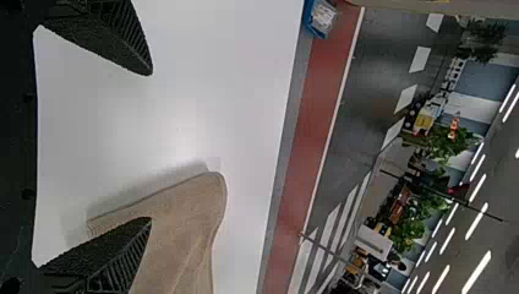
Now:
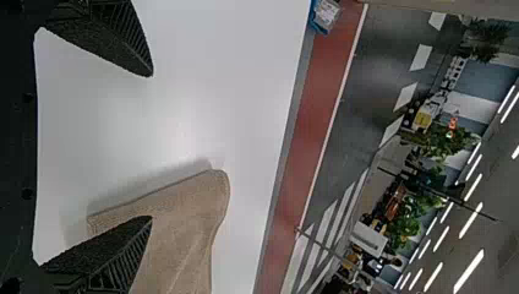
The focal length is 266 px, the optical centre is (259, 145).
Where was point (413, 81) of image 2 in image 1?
[412, 83]
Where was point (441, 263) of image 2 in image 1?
[448, 266]
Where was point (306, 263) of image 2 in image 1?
[311, 268]
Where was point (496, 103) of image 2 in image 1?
[497, 103]
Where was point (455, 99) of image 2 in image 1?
[456, 100]
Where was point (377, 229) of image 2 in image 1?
[382, 233]
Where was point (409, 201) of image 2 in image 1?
[413, 203]
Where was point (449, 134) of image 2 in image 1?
[451, 134]
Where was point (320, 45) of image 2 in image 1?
[318, 49]
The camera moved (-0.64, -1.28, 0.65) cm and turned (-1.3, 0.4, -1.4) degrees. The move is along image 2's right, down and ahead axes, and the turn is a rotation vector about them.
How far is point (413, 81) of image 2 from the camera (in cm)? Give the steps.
In image 1: (412, 83)
Lens distortion: small
With the camera's turn undone = (412, 83) rotated by (1.3, -0.4, 1.4) degrees = (412, 81)
Shift in x = 412 - 413 = -1 px, too small to triangulate
Estimated depth: about 607.4 cm
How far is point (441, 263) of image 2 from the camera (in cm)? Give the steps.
In image 1: (448, 266)
Lens distortion: small
With the camera's turn undone = (448, 266) rotated by (1.3, -0.4, 1.4) degrees = (440, 263)
Shift in x = 440 - 441 = -1 px, too small to triangulate
Estimated depth: about 747.0 cm
